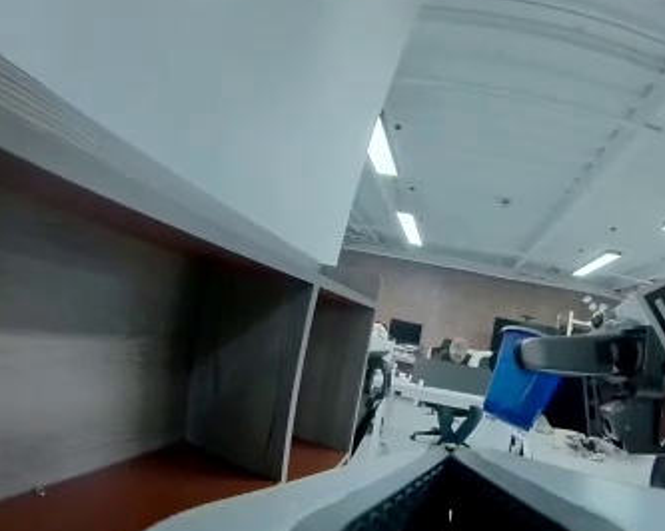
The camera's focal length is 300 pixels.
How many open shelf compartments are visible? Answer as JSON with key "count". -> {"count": 2}
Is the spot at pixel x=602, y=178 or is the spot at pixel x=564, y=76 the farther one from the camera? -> spot at pixel x=602, y=178
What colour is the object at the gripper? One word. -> Blue
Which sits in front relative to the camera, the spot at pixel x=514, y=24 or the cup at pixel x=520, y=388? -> cup at pixel x=520, y=388
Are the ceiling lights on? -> Yes, they are lit.
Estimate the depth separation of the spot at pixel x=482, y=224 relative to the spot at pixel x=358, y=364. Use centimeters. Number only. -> 325
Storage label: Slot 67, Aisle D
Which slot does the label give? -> Slot 67
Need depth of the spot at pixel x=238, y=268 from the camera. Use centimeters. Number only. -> 31
